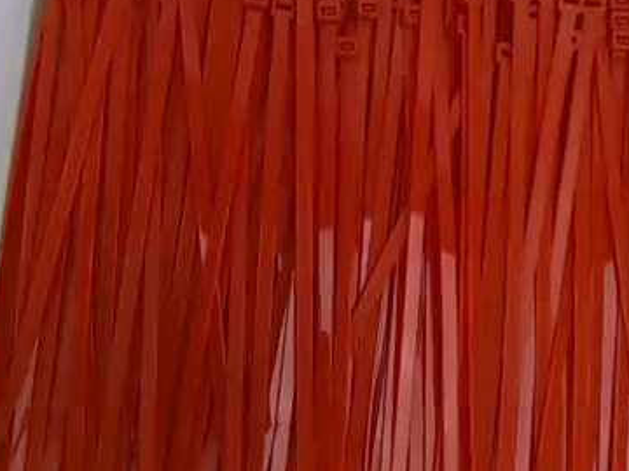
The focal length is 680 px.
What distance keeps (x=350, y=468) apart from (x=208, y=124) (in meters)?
0.14

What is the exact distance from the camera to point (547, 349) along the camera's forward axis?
0.26 metres

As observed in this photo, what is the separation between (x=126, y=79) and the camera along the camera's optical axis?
0.25m

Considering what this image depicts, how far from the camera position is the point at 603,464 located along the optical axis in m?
0.26

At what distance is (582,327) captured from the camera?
260mm

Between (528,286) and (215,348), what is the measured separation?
0.12 meters

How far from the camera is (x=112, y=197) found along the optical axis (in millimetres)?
245

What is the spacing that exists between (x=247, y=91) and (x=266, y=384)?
108 millimetres

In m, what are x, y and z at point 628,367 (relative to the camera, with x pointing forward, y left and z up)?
(0.262, -0.120, -0.051)

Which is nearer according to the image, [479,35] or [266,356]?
[266,356]

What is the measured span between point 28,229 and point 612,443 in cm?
23.1

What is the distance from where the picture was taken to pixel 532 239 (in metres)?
0.26

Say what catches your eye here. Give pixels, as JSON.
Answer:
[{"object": "cable ties", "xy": [338, 259]}]

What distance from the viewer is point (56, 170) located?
246 mm

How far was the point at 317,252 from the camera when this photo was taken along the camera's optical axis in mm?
253

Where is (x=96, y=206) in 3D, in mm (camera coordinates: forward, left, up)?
(244, 78, 10)

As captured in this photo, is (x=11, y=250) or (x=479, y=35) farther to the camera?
(x=479, y=35)
